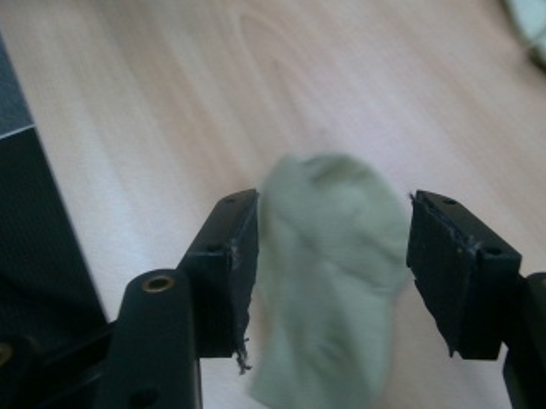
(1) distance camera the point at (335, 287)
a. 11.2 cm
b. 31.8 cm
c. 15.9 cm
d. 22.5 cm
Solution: c
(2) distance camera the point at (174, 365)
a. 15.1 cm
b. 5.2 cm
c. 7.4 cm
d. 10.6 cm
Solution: b
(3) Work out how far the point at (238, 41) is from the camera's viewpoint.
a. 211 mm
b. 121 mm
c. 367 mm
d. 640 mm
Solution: a
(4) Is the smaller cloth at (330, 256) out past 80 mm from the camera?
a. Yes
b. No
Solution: a
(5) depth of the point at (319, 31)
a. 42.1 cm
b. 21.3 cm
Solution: b
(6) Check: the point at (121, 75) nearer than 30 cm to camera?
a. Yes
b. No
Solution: a
